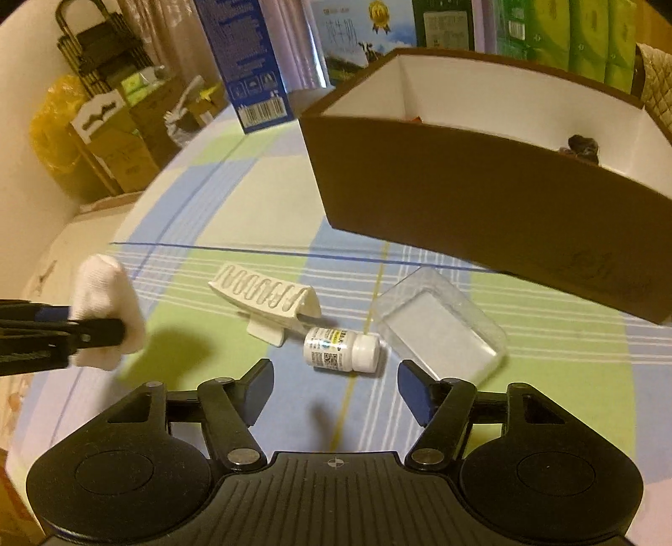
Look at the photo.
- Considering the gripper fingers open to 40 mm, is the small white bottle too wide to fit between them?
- No.
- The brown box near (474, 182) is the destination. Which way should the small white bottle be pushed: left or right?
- Right.
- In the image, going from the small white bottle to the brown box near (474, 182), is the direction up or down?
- Up.
